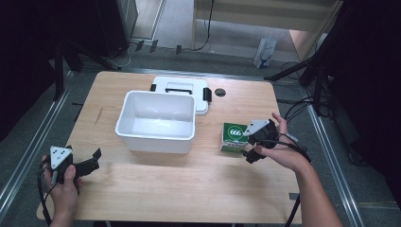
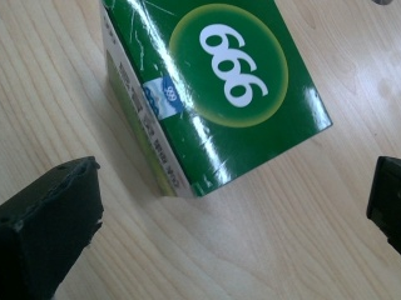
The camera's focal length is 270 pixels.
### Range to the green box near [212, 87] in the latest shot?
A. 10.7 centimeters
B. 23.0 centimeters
A. 10.7 centimeters

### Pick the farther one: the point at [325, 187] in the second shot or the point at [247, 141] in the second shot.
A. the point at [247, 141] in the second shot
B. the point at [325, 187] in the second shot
B. the point at [325, 187] in the second shot

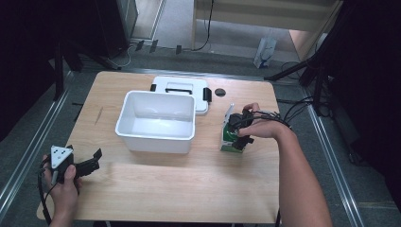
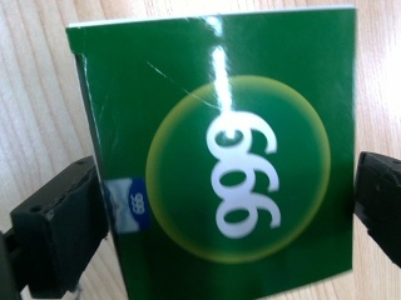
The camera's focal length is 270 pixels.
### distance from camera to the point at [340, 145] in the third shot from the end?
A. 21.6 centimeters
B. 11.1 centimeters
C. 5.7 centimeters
A. 21.6 centimeters

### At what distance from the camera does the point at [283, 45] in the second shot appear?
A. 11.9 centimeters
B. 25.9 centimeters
A. 11.9 centimeters

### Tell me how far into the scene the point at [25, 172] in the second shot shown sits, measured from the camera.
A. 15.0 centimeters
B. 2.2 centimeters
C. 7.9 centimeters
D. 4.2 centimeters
A. 15.0 centimeters

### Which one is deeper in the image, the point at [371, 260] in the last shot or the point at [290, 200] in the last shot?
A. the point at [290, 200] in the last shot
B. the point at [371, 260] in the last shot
B. the point at [371, 260] in the last shot

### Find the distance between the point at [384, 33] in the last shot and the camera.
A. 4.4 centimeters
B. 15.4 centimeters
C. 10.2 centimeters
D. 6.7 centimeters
B. 15.4 centimeters

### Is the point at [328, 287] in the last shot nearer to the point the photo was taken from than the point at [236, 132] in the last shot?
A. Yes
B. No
B. No

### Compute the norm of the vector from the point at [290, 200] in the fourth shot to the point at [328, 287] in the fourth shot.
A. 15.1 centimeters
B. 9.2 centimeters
A. 15.1 centimeters

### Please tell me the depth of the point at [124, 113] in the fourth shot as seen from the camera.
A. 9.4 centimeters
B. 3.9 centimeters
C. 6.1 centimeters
C. 6.1 centimeters

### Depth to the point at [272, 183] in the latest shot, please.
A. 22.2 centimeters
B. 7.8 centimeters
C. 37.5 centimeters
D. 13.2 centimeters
B. 7.8 centimeters

